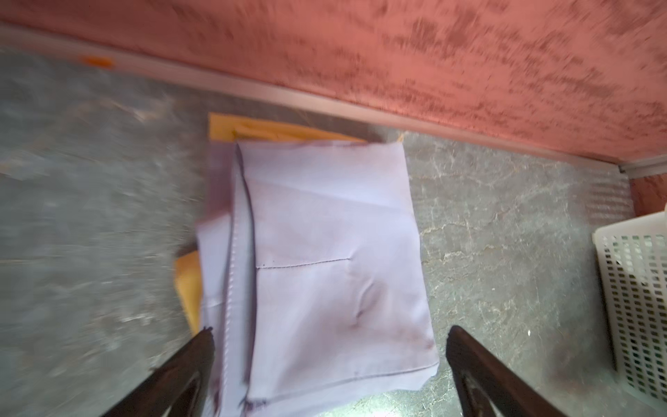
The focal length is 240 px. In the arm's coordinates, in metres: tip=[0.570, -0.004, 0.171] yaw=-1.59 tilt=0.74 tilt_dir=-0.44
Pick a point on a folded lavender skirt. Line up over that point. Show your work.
Folded lavender skirt: at (325, 252)
Spot straight below the gripper: (287, 305)
Error right in the image ~ 0.032 m
Error up in the image ~ 0.036 m
Image right, in the arm's axes = (cos(yaw), sin(yaw)) = (cos(-1.59), sin(-1.59)) = (-0.019, -1.000)
Image up, in the arm's axes = (-sin(yaw), cos(yaw)) = (1.000, -0.019)
Move = error right * image right + error up * image up = 0.032 * (-0.019, -1.000) + 0.036 * (1.000, -0.019) = (0.035, -0.033) m
Goal = tip + move = (0.570, -0.004) + (0.035, -0.033) = (0.605, -0.037) m
Length of the move = sqrt(0.035**2 + (-0.033)**2) = 0.048 m
Already lined up (within 0.02 m)? 0.048 >= 0.02, so no
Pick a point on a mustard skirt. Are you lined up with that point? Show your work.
Mustard skirt: at (187, 285)
Spot straight below the gripper: (287, 305)
Error right in the image ~ -0.071 m
Error up in the image ~ 0.012 m
Image right, in the arm's axes = (cos(yaw), sin(yaw)) = (cos(-1.59), sin(-1.59)) = (-0.019, -1.000)
Image up, in the arm's axes = (-sin(yaw), cos(yaw)) = (1.000, -0.019)
Move = error right * image right + error up * image up = -0.071 * (-0.019, -1.000) + 0.012 * (1.000, -0.019) = (0.013, 0.071) m
Goal = tip + move = (0.570, -0.004) + (0.013, 0.071) = (0.583, 0.067) m
Length of the move = sqrt(0.013**2 + 0.071**2) = 0.072 m
Lined up (within 0.02 m)? 0.072 >= 0.02, so no
